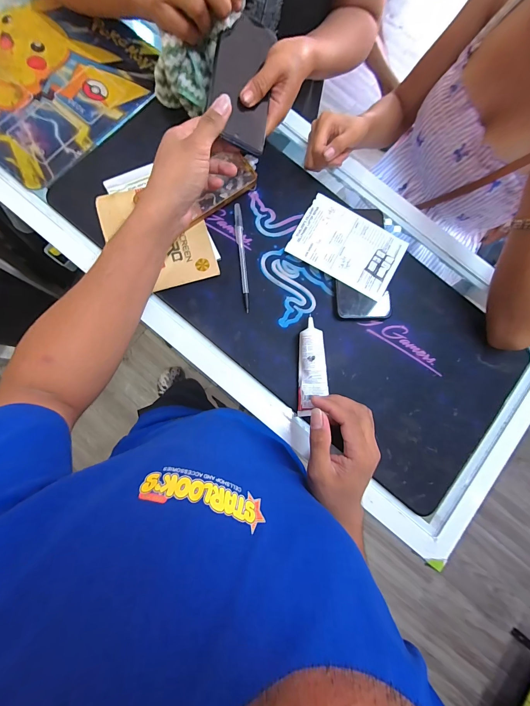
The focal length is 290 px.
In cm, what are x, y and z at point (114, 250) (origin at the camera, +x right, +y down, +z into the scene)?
(-15.7, -10.7, 30.4)

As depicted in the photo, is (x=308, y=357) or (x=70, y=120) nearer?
(x=308, y=357)

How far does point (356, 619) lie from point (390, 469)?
218mm

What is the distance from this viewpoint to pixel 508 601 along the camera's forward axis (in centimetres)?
132.1

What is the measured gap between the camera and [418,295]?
1.411 ft

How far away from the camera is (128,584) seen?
0.148 meters

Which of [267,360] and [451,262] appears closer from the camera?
[267,360]

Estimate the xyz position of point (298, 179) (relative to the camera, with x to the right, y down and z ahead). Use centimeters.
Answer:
(5.0, -26.2, 43.7)

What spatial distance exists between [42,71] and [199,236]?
354mm

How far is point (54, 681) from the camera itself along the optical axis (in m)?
0.116

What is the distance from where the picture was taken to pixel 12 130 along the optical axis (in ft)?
1.372

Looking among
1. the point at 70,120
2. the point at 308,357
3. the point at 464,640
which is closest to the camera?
the point at 308,357

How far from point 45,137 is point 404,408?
0.643 meters

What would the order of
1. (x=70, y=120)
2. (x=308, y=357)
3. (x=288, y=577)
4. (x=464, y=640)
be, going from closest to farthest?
(x=288, y=577) < (x=308, y=357) < (x=70, y=120) < (x=464, y=640)

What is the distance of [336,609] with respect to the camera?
0.634 feet

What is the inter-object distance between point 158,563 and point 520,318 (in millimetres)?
456

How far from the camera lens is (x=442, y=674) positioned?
4.025 ft

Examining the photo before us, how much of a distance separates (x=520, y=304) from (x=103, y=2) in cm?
65.9

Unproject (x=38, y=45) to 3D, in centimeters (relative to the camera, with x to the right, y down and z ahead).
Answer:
(-34.3, -46.5, 43.9)

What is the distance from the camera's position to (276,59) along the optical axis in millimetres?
342

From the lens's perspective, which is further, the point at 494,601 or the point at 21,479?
the point at 494,601

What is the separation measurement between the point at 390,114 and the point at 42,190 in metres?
0.567

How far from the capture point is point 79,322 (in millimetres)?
297
